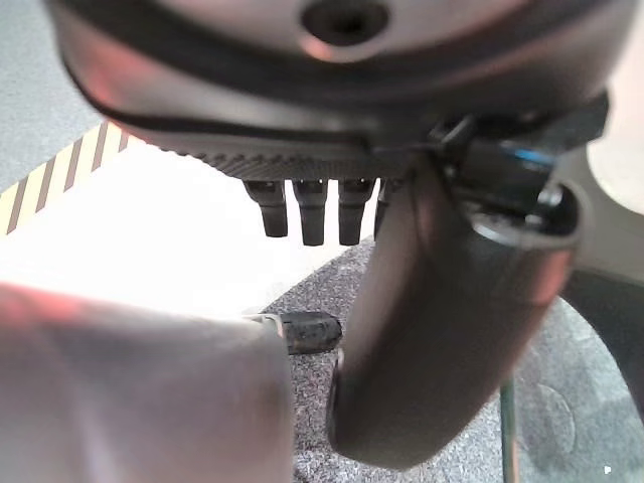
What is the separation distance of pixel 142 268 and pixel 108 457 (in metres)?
0.59

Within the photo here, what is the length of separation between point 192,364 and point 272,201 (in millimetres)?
74

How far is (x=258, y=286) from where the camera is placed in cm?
58.1

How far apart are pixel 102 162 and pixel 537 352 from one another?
3.076 ft

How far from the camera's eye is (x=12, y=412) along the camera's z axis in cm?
7.2

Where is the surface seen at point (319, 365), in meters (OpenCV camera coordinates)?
(-0.028, 0.197, 0.541)

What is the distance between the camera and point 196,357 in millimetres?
127

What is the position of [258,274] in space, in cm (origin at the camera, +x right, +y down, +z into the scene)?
(-14.8, 3.7, 58.6)

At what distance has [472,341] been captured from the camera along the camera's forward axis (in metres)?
0.07

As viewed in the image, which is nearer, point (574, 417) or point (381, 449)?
point (381, 449)

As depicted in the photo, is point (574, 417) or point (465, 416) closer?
point (465, 416)

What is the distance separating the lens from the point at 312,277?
586 millimetres

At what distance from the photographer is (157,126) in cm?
6.4

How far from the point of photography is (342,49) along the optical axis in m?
0.05

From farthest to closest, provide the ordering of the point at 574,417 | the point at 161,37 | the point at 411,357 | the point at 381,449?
1. the point at 574,417
2. the point at 381,449
3. the point at 411,357
4. the point at 161,37

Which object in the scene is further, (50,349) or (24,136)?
(24,136)

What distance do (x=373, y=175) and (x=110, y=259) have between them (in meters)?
0.68

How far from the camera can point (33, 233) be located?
23.70 inches

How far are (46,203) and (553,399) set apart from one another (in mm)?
1045

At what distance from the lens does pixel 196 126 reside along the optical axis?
0.06 m

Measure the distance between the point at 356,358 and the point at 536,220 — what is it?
62mm

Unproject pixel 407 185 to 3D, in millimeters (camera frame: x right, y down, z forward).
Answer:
(17, -16, 70)

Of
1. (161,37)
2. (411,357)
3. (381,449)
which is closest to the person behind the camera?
(161,37)
